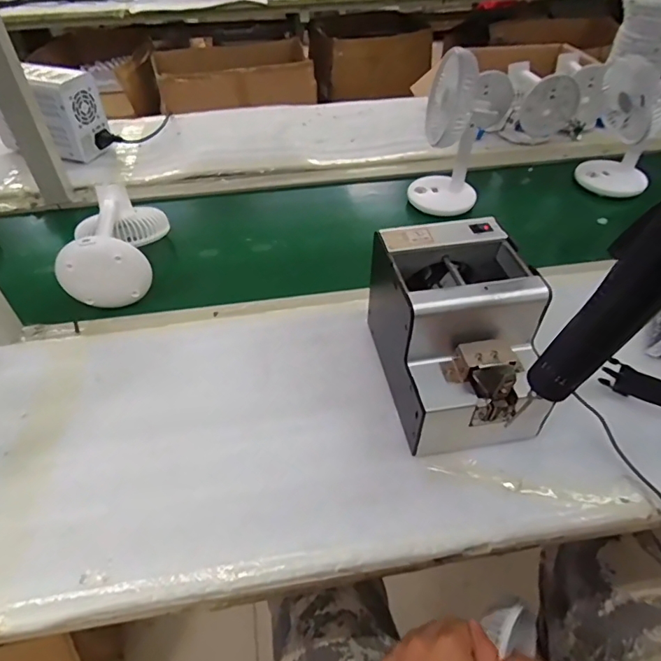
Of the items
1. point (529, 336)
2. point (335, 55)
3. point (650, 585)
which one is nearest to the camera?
point (529, 336)

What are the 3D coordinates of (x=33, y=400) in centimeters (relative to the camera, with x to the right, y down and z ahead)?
(-32.3, 7.5, 50.3)

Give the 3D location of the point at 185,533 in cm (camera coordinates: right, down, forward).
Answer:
(-12.9, 17.8, 41.9)

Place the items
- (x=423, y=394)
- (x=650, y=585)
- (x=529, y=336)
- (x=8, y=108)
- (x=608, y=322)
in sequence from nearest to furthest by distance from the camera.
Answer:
(x=608, y=322) → (x=423, y=394) → (x=529, y=336) → (x=650, y=585) → (x=8, y=108)

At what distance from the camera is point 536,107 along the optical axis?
907 mm

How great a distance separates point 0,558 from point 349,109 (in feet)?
3.347

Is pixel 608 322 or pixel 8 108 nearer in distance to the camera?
pixel 608 322

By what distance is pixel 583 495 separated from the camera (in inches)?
17.26

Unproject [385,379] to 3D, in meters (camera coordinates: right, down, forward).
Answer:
(0.059, 0.052, 0.518)

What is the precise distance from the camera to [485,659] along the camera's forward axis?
1.319 ft

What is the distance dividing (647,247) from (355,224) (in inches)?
22.29

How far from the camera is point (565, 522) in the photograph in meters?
0.426

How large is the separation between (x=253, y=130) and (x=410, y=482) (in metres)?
0.764

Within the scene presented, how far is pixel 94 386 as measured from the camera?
520 mm

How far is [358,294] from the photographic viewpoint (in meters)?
0.609

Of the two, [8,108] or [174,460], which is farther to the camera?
[8,108]

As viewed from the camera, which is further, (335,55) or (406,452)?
(335,55)

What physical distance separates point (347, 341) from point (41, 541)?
0.354 m

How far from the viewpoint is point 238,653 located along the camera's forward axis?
0.920 m

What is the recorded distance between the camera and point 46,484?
0.436m

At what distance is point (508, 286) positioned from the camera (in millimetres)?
411

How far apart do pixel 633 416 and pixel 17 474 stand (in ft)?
2.006

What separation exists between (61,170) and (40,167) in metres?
0.033
